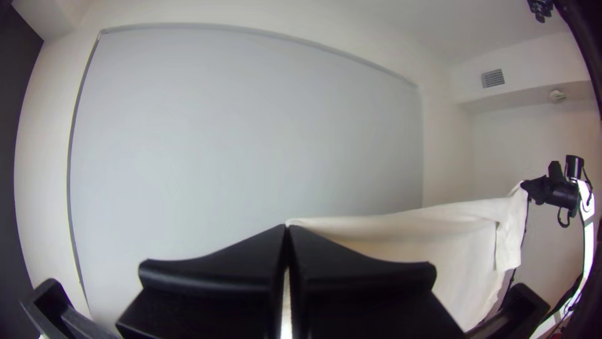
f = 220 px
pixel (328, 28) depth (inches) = 37
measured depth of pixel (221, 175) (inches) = 32
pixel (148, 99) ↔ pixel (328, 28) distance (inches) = 37
